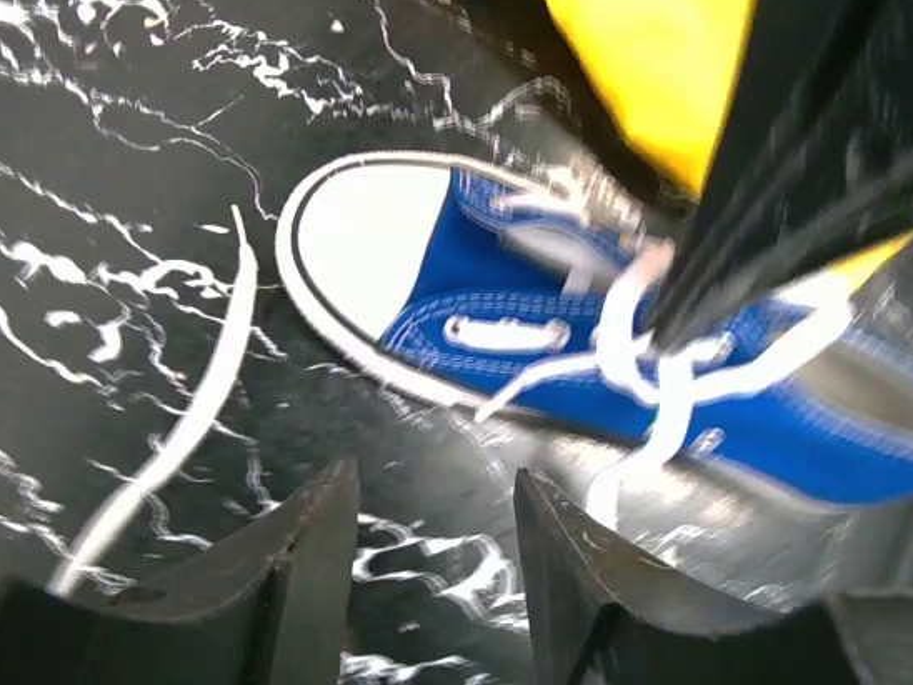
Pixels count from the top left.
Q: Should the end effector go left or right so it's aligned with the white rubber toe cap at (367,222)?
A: left
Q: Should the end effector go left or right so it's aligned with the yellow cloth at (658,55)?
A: right
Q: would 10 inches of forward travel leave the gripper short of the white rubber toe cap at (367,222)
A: No
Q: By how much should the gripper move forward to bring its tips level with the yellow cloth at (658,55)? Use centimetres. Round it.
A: 19
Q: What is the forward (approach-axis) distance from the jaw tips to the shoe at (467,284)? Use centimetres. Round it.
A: 9
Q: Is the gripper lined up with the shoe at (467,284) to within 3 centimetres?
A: Yes
